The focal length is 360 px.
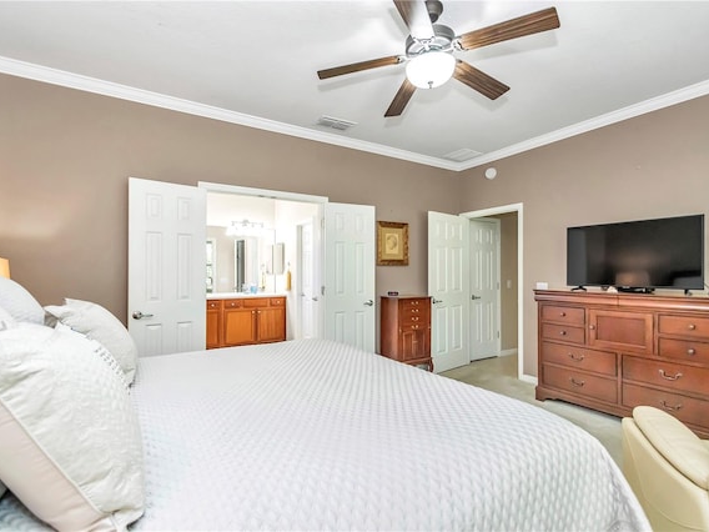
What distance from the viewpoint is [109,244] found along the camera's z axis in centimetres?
298

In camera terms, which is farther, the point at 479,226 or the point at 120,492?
the point at 479,226

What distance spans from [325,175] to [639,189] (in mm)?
3063

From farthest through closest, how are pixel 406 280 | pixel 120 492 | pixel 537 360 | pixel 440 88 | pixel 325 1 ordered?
pixel 406 280 > pixel 537 360 > pixel 440 88 > pixel 325 1 > pixel 120 492

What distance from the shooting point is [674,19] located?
2188 millimetres

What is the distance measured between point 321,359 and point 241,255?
4432 millimetres

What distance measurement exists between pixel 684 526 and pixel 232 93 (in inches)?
146

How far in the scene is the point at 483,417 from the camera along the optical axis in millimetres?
1304

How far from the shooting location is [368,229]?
13.8ft

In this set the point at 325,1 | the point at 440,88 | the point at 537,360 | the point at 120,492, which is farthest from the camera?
the point at 537,360

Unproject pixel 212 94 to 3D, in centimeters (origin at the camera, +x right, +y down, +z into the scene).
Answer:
(-122, -147, 309)

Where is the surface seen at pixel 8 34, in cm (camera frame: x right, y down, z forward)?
(-223, -149, 230)

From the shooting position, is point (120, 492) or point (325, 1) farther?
point (325, 1)

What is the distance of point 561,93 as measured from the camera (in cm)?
310

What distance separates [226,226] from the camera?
5.99 metres

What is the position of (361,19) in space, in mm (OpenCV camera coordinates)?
(39, -1478, 2169)

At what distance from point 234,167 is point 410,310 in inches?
97.6

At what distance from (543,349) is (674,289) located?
1163mm

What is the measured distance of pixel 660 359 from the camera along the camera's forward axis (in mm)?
2814

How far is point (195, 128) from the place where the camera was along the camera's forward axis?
10.9 feet

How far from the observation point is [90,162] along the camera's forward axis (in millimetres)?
2904

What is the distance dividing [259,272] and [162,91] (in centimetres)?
368

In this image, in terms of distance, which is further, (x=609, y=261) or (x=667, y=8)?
(x=609, y=261)
